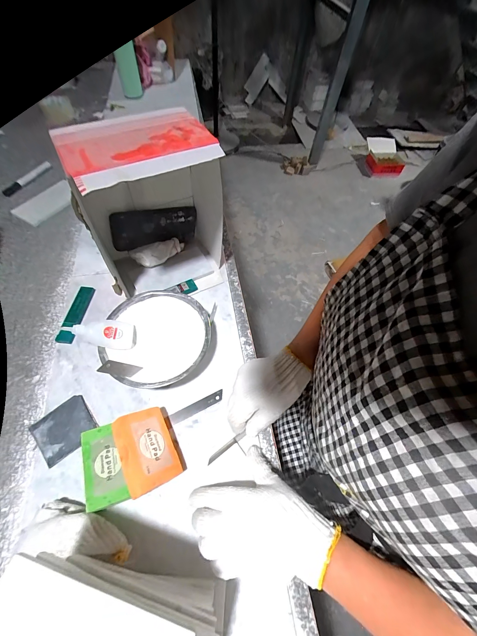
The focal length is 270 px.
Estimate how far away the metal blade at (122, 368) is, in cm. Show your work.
Opposite edges: (97, 371), (142, 368)
True size ≈ 6.3 cm
Size in pixels = √((142 − 97)² + (371 − 368)²) = 45 px
Depth = focal length × true size ÷ size in pixels = 270 × 6.3 ÷ 45 = 37.8 cm
